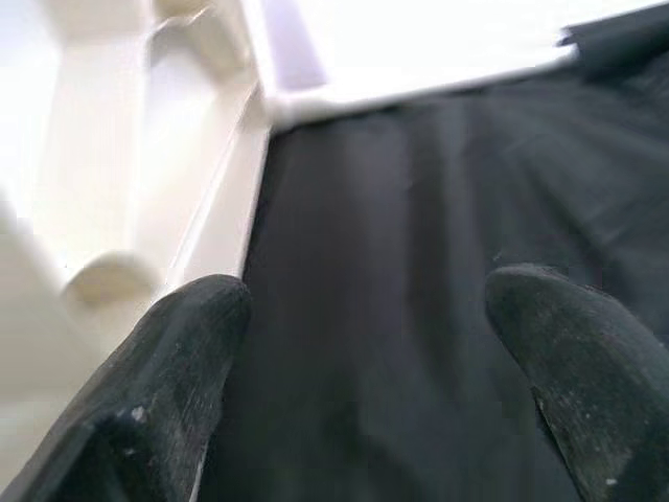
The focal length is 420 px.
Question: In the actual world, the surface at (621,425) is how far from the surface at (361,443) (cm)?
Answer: 15.2cm

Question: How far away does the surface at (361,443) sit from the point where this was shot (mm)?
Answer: 195mm

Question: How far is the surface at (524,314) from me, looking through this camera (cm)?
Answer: 8.6cm

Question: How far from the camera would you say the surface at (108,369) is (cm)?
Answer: 6.1cm

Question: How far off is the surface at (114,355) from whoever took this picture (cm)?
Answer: 6.5cm

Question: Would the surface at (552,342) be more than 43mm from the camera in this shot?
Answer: yes

